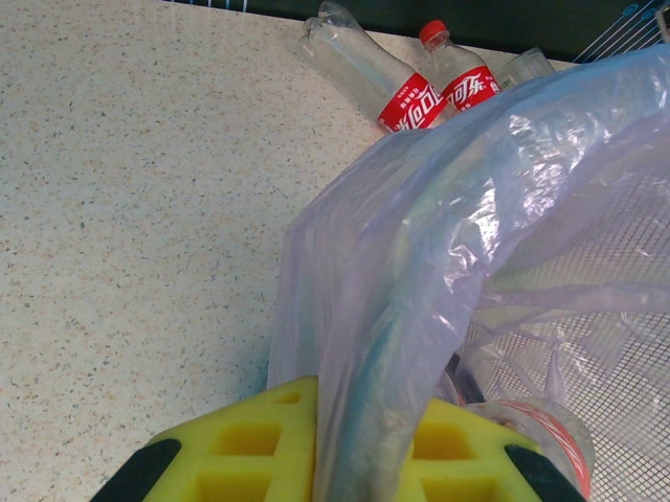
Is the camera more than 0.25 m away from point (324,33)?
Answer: yep
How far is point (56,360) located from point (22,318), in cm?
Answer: 3.9 cm
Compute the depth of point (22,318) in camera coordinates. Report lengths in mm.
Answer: 288 mm
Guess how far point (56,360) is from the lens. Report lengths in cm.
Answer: 28.7 cm
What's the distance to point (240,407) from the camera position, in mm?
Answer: 75 mm
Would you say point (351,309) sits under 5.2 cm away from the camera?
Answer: nope
